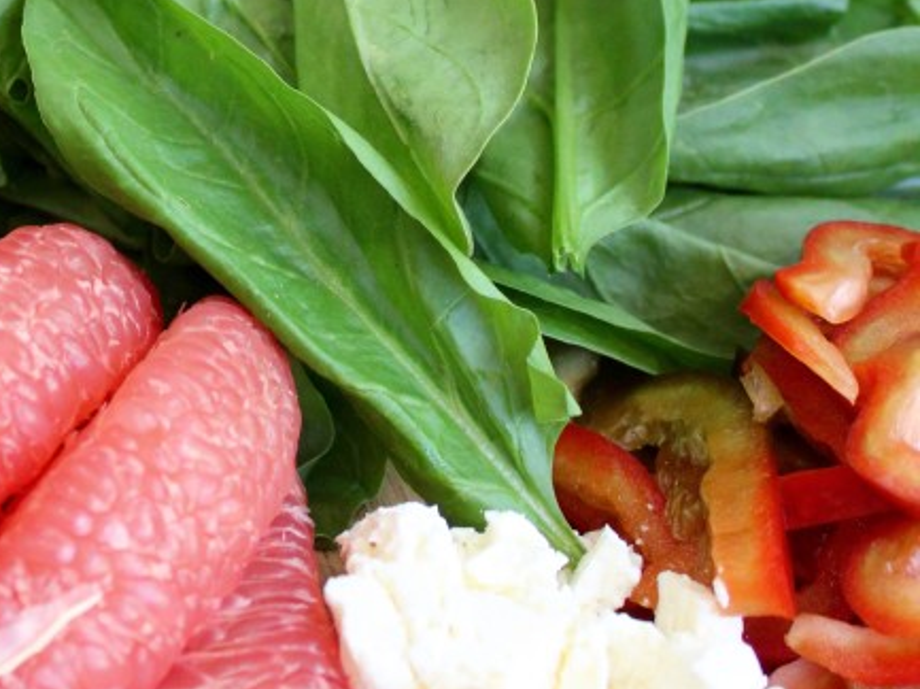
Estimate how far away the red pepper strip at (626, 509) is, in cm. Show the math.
Edges: (575, 422), (704, 583)
Real span ≈ 2.2 cm
Span in pixels = √((704 − 575)² + (583 − 422)²) = 206 px
Focal length ≈ 3890 px
Distance = focal length × real span ÷ span in pixels = 3890 × 2.2 ÷ 206 = 41.5 cm
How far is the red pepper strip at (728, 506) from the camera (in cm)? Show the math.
Edges: (626, 392), (795, 615)
Real span ≈ 3.0 cm
Span in pixels = √((795 − 626)² + (615 − 392)²) = 280 px
Distance = focal length × real span ÷ span in pixels = 3890 × 3.0 ÷ 280 = 41.7 cm
